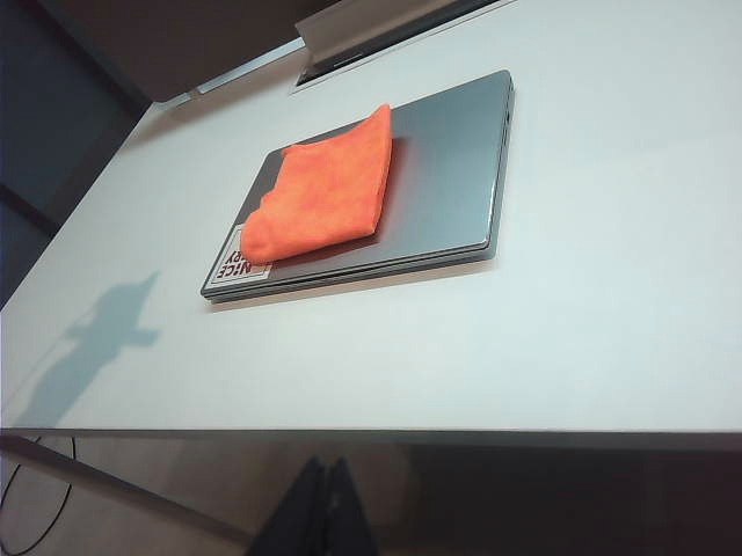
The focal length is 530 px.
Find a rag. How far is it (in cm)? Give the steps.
Location: (329, 190)
Edges: (242, 229), (390, 163)
Span in pixels = √((390 - 242)² + (229 - 163)²) = 162 px
Real span ≈ 16.4 cm
Distance from the camera = focal length · real span / span in pixels = 530 · 16.4 / 162 = 53.7 cm
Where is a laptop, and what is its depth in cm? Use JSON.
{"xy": [452, 174], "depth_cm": 46.8}
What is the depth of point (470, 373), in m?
0.35
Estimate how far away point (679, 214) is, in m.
0.35
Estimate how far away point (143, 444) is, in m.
1.77
